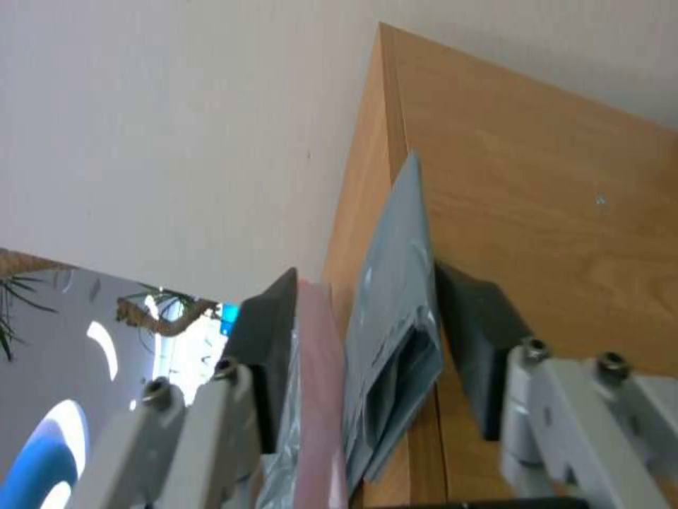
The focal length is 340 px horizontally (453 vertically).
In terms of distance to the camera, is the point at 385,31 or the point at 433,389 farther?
the point at 385,31

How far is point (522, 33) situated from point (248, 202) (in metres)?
0.38

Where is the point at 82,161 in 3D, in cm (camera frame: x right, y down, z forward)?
(-35.8, -9.9, 47.2)

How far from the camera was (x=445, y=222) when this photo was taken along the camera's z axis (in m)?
0.18

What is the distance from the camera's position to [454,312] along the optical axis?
0.11m

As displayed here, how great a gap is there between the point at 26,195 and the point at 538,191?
2.154 ft

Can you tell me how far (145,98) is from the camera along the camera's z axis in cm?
42.3

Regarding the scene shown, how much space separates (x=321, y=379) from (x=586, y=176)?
230 millimetres

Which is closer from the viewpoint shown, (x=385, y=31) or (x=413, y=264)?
(x=413, y=264)

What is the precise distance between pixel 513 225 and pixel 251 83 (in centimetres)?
33.1

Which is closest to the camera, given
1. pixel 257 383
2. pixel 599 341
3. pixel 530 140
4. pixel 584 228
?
pixel 257 383

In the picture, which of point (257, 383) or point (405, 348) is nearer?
point (257, 383)

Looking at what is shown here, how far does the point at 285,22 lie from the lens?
377 mm

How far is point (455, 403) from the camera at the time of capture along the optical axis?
4.97 inches

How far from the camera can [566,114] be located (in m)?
0.32

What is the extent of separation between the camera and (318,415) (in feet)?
0.55

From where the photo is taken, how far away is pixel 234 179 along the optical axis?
0.49 metres

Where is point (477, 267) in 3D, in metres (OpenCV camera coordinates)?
(0.068, 0.004, 0.171)

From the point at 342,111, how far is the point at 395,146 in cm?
23.1

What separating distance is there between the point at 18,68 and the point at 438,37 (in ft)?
1.61

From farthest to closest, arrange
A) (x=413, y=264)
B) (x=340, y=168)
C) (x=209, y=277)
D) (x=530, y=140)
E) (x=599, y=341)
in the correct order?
(x=209, y=277) > (x=340, y=168) > (x=530, y=140) > (x=599, y=341) > (x=413, y=264)

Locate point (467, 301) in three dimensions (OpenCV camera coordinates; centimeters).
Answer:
(3.7, 1.0, 10.1)

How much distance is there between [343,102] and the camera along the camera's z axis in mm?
423
